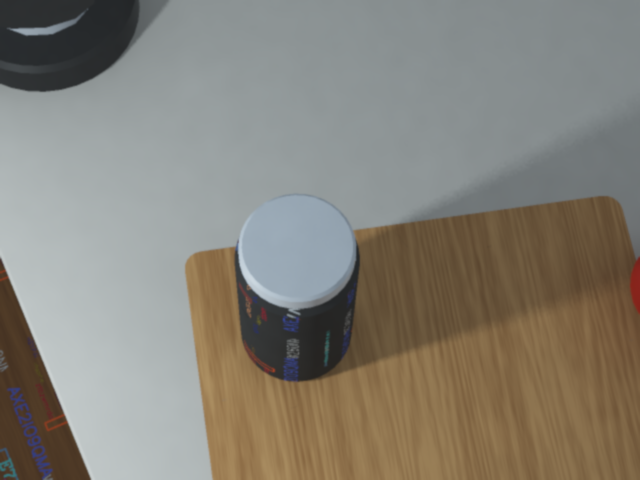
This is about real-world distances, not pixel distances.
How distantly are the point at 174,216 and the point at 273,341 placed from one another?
164mm

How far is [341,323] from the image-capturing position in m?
0.906

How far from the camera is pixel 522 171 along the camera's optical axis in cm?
104.9

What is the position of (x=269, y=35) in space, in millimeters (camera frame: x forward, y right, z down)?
(1091, -38, -155)

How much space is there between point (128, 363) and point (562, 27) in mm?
416

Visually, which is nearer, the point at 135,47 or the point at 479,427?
the point at 479,427

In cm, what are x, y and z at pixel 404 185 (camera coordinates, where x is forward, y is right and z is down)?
(104.3, 6.1, -3.9)

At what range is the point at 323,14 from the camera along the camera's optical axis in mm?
1099

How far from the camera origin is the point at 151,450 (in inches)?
37.87

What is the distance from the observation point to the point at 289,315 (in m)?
0.860

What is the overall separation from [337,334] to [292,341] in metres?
0.034

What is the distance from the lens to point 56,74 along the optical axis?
3.422 ft

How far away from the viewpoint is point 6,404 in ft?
5.352

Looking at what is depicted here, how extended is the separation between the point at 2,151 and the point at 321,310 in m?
0.316

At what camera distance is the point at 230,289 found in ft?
3.306

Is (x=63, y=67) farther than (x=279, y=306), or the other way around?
(x=63, y=67)

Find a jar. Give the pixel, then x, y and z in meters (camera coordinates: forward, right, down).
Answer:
(296, 286), at (0.847, -0.014, 0.027)

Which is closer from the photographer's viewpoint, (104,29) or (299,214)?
(299,214)
